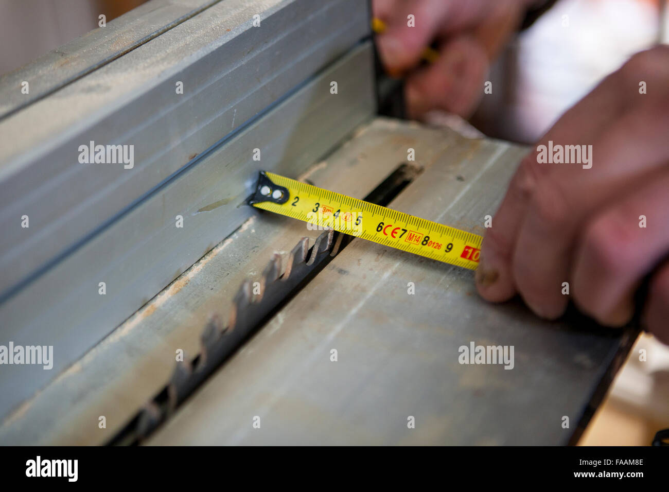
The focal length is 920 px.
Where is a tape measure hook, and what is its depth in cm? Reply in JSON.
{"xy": [268, 191], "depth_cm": 41.1}
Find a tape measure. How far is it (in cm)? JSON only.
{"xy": [367, 221], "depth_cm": 39.3}
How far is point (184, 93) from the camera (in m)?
0.360
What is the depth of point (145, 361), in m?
0.349
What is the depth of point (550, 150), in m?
0.348
